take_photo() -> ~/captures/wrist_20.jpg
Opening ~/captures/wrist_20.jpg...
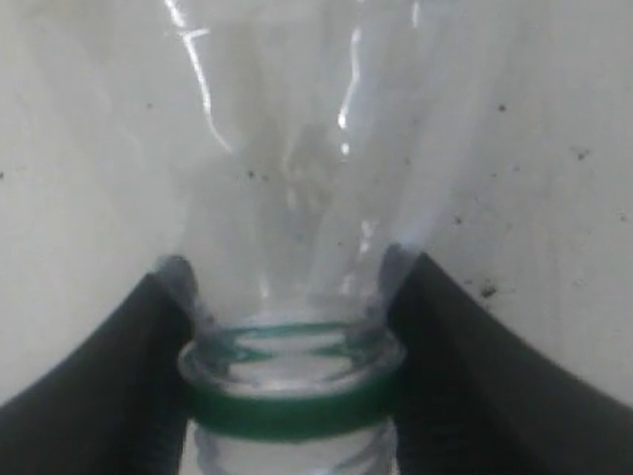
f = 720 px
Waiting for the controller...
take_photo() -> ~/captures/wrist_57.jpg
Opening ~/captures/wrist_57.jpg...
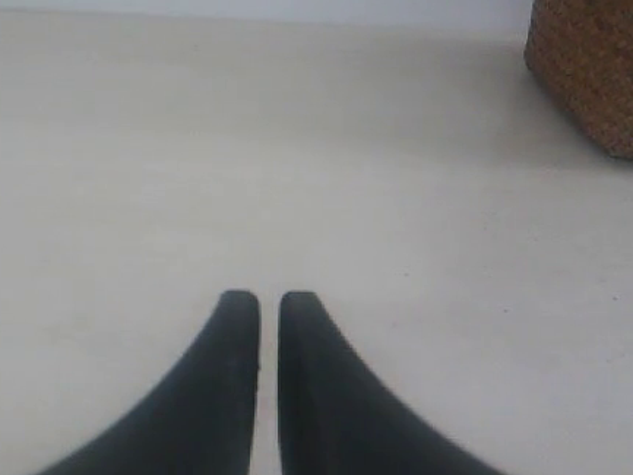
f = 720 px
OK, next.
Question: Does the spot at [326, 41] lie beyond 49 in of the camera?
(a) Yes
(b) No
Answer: (b) No

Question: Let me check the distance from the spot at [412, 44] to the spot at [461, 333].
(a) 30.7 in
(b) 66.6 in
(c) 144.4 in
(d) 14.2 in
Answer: (d) 14.2 in

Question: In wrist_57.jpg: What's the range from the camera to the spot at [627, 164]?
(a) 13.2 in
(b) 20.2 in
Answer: (b) 20.2 in

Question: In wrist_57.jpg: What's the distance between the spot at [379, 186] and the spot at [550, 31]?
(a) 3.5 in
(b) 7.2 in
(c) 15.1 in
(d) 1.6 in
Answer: (b) 7.2 in

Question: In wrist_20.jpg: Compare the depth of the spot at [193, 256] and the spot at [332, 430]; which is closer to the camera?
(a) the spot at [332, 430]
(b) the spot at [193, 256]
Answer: (a) the spot at [332, 430]

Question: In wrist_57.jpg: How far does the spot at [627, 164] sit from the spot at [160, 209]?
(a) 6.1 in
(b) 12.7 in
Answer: (b) 12.7 in

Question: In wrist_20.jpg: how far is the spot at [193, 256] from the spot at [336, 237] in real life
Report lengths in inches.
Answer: 1.3 in

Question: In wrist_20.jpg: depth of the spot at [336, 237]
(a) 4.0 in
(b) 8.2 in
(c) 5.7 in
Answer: (c) 5.7 in

